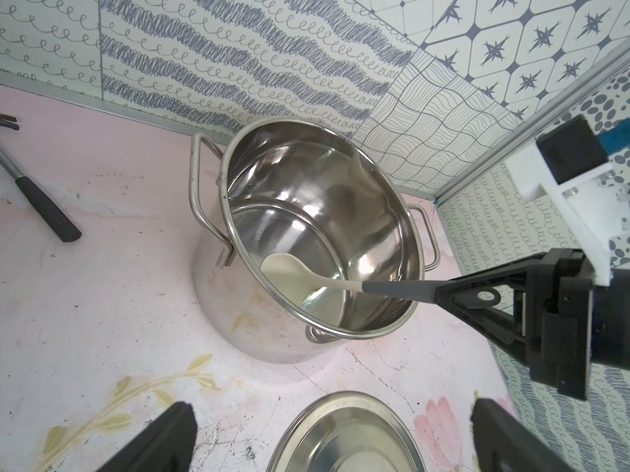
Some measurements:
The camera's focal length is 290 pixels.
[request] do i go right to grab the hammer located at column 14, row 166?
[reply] no
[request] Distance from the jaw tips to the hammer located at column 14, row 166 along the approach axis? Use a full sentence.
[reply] Depth-wise, along the approach, the hammer located at column 14, row 166 lies in front of the fingers by 25.8 centimetres.
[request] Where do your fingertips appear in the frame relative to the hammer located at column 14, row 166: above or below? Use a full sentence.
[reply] In the frame, the fingertips are below the hammer located at column 14, row 166.
